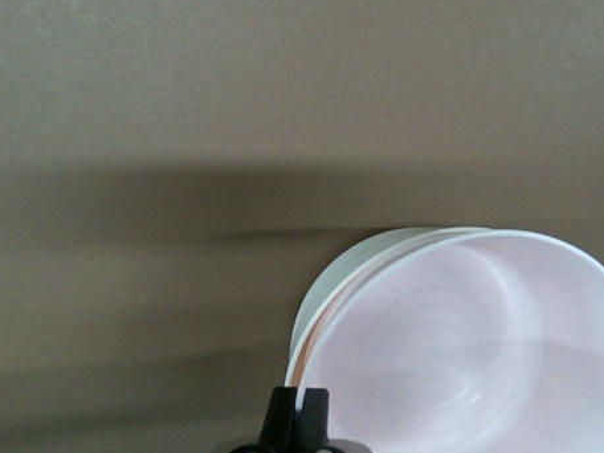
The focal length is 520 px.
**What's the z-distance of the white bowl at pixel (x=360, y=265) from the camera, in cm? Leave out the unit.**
16.9

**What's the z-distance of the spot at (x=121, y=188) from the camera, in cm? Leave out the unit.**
18.7

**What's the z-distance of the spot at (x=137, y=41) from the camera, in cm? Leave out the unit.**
17.6

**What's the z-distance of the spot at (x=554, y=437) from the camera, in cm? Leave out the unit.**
18.3

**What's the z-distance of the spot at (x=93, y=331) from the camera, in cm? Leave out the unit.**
19.8

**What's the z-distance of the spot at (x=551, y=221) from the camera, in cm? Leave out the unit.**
22.5

